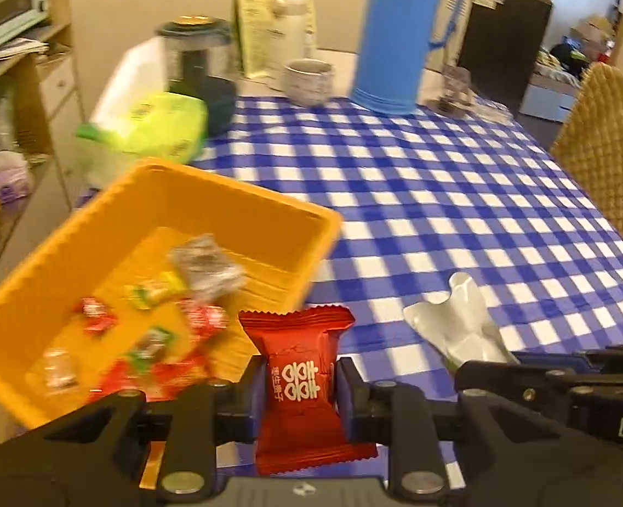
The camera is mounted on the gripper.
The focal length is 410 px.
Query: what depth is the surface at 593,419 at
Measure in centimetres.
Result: approx. 9.6 cm
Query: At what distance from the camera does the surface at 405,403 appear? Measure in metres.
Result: approx. 0.093 m
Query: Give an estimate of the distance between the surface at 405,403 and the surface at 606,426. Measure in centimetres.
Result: approx. 6.8 cm
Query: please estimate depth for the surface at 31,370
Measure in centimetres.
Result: approx. 27.0 cm
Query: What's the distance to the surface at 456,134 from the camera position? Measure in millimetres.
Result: approx. 672 mm
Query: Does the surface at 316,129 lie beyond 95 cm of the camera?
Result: no
